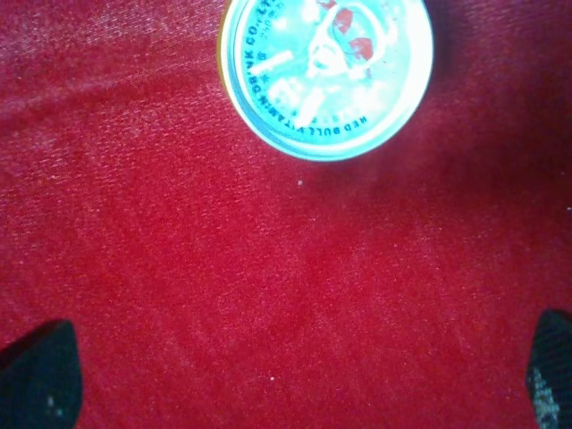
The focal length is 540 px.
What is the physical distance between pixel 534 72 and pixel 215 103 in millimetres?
143

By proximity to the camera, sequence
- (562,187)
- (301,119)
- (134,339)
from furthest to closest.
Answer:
(134,339)
(562,187)
(301,119)

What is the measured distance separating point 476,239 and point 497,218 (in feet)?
0.047

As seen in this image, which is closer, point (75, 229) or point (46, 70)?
point (46, 70)

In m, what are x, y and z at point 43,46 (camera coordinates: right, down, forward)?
(-0.104, -0.071, 0.237)

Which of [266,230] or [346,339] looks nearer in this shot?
[266,230]

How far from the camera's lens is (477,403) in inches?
12.30

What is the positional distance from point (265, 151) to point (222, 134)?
0.021 m

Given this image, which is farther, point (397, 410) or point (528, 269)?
point (397, 410)

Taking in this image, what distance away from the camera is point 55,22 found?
23.3 cm

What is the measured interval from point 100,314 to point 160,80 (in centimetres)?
12.6

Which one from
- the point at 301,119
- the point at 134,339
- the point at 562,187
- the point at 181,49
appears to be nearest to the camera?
the point at 301,119

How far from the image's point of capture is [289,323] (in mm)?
290

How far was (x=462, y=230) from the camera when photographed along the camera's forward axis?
0.272 m

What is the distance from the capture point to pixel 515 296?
28.6 cm

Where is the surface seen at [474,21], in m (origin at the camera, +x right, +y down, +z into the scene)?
(0.081, -0.082, 0.236)

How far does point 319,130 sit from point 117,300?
0.164 meters

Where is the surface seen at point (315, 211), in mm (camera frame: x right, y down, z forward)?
(15, 0, 267)

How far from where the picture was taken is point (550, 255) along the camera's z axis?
278 millimetres

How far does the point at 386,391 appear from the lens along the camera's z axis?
0.308 meters

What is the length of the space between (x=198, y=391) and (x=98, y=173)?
13.4cm

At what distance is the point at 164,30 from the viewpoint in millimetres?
235

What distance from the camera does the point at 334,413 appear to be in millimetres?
313
